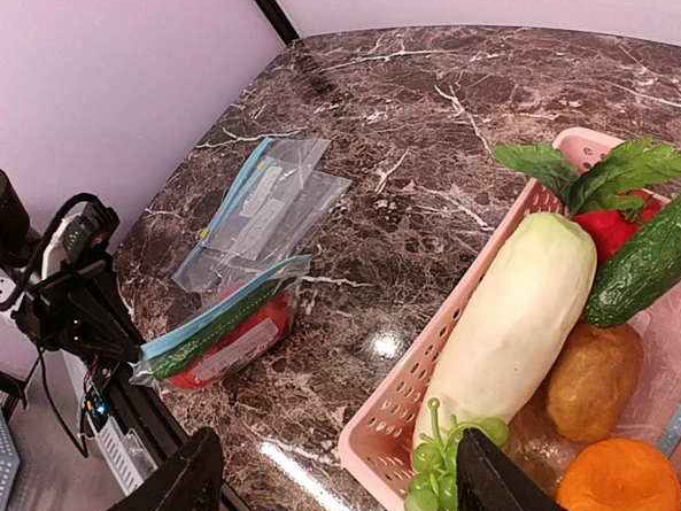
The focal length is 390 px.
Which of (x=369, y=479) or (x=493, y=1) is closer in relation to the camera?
(x=369, y=479)

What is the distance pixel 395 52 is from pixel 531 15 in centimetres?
23.1

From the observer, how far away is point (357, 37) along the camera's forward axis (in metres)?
0.68

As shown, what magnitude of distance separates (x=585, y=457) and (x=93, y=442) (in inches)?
22.51

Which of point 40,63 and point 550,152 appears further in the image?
point 40,63

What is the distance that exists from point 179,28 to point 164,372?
70.5 centimetres

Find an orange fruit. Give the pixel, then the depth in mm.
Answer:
(619, 480), 155 mm

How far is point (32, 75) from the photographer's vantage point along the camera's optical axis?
49.6 cm

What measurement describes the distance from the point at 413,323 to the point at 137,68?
0.70 m

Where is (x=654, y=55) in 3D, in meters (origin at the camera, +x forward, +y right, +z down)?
(0.347, 0.402, -0.254)

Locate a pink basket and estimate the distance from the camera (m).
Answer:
[378,428], 0.245 m

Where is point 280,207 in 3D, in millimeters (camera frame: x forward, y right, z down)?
(482, -74, -60)

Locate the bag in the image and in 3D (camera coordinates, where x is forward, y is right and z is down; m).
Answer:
(217, 325), at (0.305, -0.099, 0.057)

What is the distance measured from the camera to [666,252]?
6.78 inches

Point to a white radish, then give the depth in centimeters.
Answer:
(521, 308), 20.2 centimeters

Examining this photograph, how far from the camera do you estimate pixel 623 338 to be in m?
0.20

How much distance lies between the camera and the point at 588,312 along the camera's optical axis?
20.6 centimetres

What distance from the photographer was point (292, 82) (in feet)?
2.27

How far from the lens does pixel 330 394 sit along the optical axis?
13.18 inches

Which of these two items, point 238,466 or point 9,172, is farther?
point 9,172

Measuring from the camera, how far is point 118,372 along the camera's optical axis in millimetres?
485
